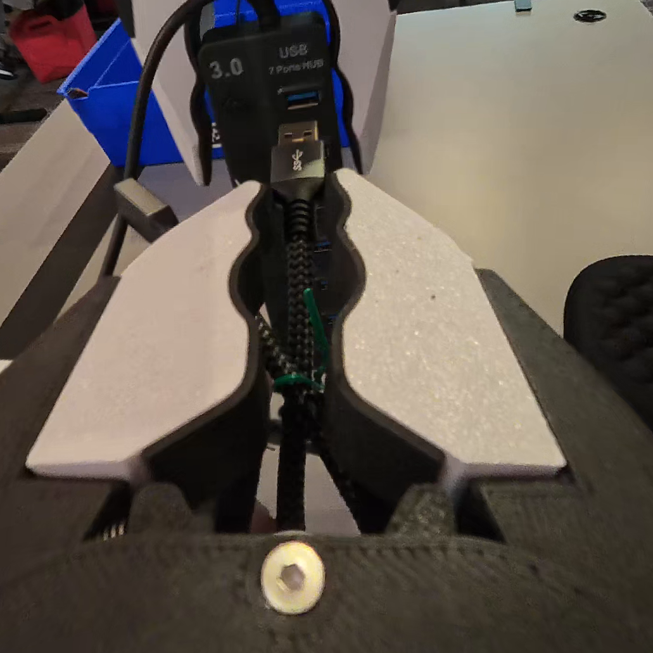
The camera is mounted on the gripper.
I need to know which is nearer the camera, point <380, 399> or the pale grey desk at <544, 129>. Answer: point <380, 399>
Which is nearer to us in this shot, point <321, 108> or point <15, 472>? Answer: point <15, 472>
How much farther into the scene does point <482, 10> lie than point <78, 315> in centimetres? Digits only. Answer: 54.3
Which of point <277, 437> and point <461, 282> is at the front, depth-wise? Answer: point <461, 282>
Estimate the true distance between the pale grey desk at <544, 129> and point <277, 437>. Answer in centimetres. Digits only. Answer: 37.2
